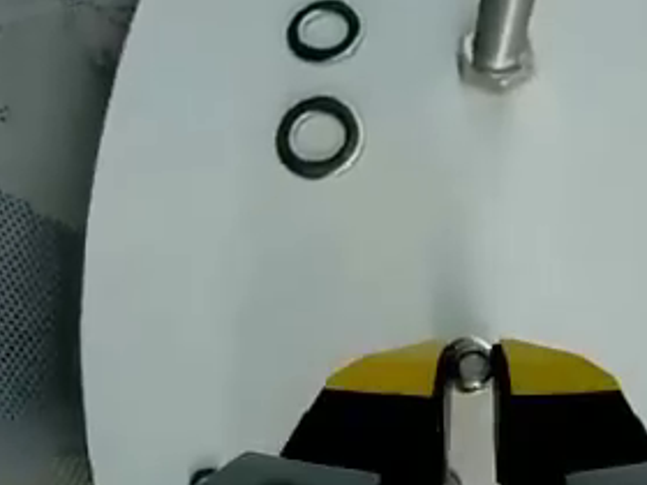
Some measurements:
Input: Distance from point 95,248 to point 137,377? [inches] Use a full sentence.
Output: The straight-line distance between point 137,377 and point 95,248 is 2.3 in.
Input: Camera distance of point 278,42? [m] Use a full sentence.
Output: The range from the camera to point 278,42 is 0.213 m.
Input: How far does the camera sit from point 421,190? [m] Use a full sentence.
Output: Seen from the camera, point 421,190 lies at a depth of 0.183 m.
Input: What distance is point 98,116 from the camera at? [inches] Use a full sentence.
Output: Seen from the camera, point 98,116 lies at a depth of 10.0 in.
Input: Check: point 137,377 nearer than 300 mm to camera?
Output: Yep
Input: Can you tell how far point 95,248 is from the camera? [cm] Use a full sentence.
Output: From the lens, point 95,248 is about 20.5 cm away.
